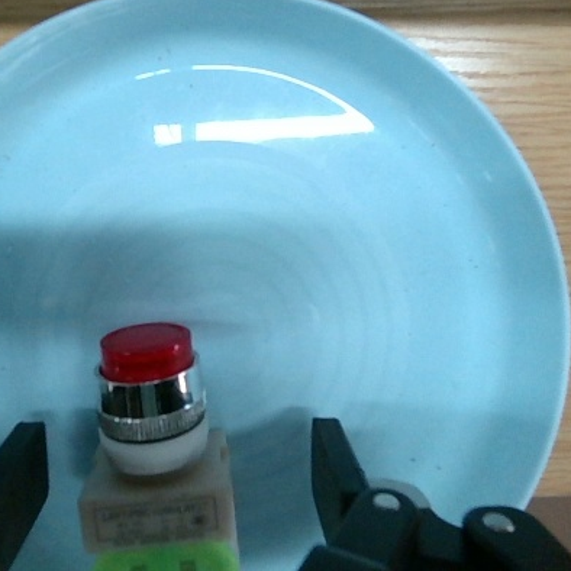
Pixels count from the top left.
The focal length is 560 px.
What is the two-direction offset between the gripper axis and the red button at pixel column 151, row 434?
Left 0.5 centimetres, up 1.4 centimetres
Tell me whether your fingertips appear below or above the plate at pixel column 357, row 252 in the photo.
Below
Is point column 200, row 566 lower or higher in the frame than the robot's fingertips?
Lower
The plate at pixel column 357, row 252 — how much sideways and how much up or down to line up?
Right 5.1 centimetres, up 5.5 centimetres
